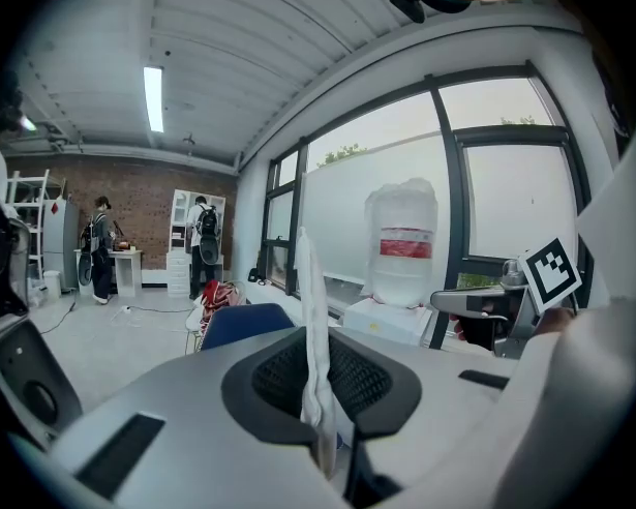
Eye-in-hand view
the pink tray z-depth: Not visible
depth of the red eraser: No red eraser in this image
blue chair visible: Yes
the surface at (211, 178) depth estimate: 2.73 m
far object the surface at (218, 141) vs the surface at (300, 123): The surface at (218, 141)
